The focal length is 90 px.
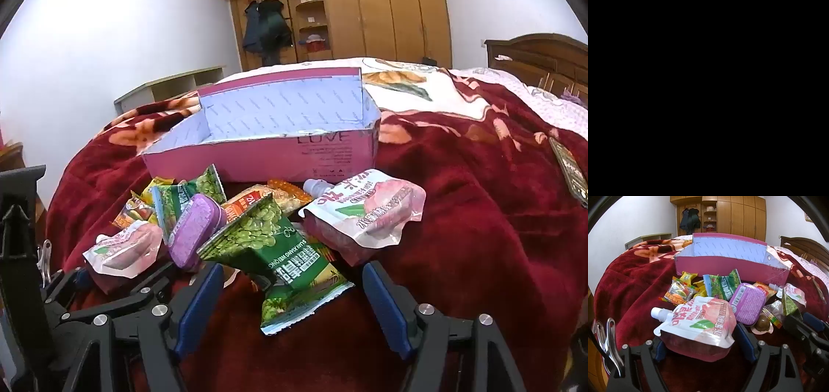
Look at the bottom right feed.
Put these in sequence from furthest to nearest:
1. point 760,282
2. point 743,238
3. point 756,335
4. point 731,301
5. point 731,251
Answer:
point 731,251, point 743,238, point 760,282, point 731,301, point 756,335

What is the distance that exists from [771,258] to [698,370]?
353 millimetres

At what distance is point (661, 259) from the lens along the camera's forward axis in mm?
307

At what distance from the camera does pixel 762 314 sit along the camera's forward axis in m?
0.124

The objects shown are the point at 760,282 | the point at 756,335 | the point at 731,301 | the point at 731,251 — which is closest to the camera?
the point at 756,335

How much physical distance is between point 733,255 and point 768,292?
0.706 ft

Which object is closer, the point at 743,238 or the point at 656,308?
the point at 656,308

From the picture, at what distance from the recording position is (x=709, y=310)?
0.097 m

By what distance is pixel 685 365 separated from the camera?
79mm

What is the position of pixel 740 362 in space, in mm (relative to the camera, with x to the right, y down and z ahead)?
(41, 70, 80)

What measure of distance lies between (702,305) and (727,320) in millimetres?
33

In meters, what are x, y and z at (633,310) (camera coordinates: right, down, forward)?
(-0.116, 0.018, 0.117)

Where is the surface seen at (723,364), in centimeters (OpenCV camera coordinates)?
(2.0, 7.0, 8.0)

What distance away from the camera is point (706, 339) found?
2.62 inches

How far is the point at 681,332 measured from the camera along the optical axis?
0.071 m

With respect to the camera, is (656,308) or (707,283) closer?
(656,308)

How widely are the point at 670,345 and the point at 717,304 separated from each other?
0.068 metres

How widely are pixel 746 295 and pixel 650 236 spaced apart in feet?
5.498

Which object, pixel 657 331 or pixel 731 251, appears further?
pixel 731 251

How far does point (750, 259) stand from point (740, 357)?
33.1cm

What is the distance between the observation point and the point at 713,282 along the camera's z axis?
0.139 m

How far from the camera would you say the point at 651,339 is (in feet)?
0.300

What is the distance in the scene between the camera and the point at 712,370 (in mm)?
74
